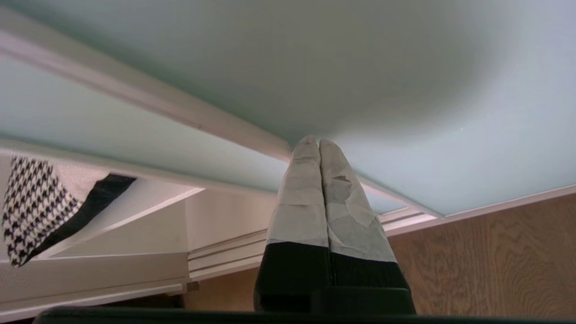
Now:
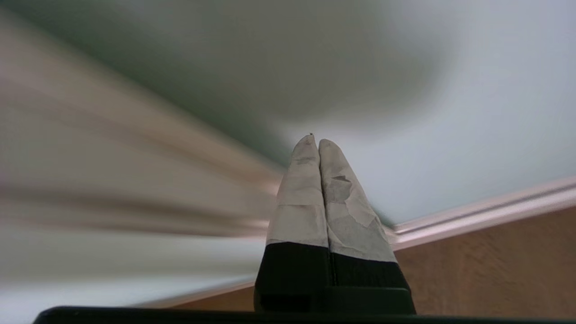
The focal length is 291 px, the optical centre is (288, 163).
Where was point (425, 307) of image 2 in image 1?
[455, 284]
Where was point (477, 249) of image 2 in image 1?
[513, 228]
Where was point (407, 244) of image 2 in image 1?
[437, 221]
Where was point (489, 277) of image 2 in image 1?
[524, 257]
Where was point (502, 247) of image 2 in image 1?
[541, 227]
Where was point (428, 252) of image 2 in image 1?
[459, 230]
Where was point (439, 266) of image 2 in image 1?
[470, 244]
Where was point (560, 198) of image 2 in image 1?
out of view
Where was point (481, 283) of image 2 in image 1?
[515, 262]
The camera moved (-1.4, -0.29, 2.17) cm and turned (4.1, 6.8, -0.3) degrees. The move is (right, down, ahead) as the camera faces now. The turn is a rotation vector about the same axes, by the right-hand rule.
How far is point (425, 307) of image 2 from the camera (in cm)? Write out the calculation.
Match in image 1: (455, 284)
Lens distortion: small
With the camera's turn undone = (455, 284) rotated by (-4.1, -6.8, 0.3) degrees = (416, 302)
Disparity in x = 416 - 425 = -9 px, too small to triangulate
Estimated depth ≈ 70.0 cm
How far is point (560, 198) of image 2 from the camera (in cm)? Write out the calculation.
Match in image 1: out of view, so can't triangulate
Estimated depth ≈ 60.9 cm
